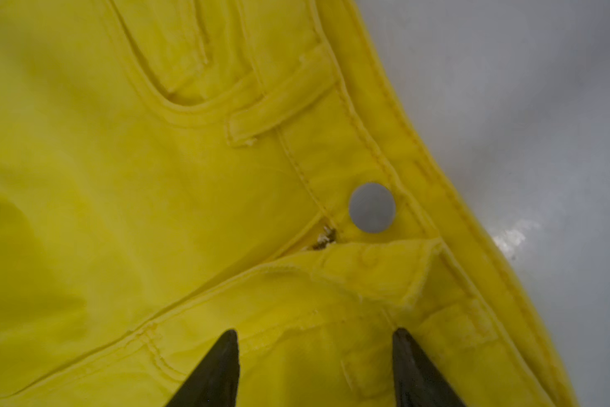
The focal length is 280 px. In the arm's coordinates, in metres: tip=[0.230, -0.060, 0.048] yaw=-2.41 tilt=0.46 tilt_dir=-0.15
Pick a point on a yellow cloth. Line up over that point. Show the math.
Yellow cloth: pixel (166, 115)
Where the gripper would land: (327, 306)
Error right in the picture ~ -0.072 m
Error up in the picture ~ 0.075 m
Picture right, in the arm's axes = (cos(yaw), sin(yaw)) = (cos(-2.41), sin(-2.41)) = (-0.744, -0.668)
Picture up, in the arm's axes = (-sin(yaw), cos(yaw)) = (0.668, -0.744)
Move = error right * picture right + error up * picture up = -0.072 * (-0.744, -0.668) + 0.075 * (0.668, -0.744) = (0.104, -0.008) m
Goal = tip + move = (0.230, -0.060) + (0.104, -0.008) = (0.334, -0.068) m
Distance to move = sqrt(0.104**2 + (-0.008)**2) = 0.104 m
Lined up already (within 0.02 m)? 0.104 >= 0.02, so no
